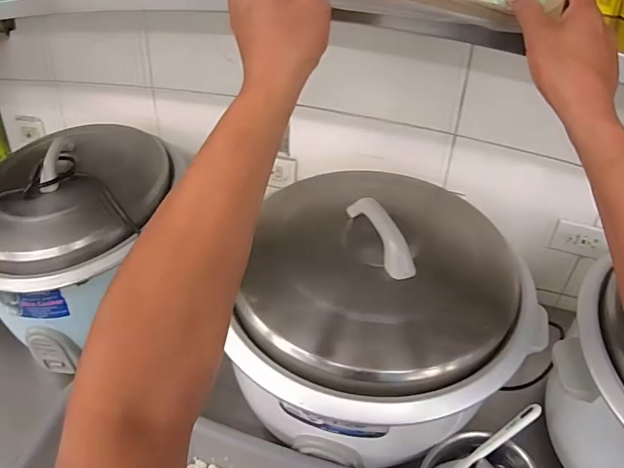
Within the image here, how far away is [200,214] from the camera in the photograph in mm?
281

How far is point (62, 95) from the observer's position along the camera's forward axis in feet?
3.353

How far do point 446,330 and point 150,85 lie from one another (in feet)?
2.449

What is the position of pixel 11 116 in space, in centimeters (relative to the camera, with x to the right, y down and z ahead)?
(-82.7, -32.5, 110.2)

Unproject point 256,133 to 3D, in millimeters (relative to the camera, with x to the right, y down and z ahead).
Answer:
(-36, -65, 306)

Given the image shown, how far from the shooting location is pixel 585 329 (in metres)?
0.548

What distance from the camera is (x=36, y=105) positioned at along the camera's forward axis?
1.065m

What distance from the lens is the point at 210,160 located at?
0.965ft

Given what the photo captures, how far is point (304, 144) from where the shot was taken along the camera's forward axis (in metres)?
0.920

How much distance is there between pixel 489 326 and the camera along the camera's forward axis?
1.955 feet

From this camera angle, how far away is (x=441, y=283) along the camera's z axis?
1.944 feet

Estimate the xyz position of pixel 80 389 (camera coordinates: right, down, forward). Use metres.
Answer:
(-0.129, 0.084, 0.233)

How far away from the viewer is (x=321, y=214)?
2.159 feet

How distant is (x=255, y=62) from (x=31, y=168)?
0.533 metres
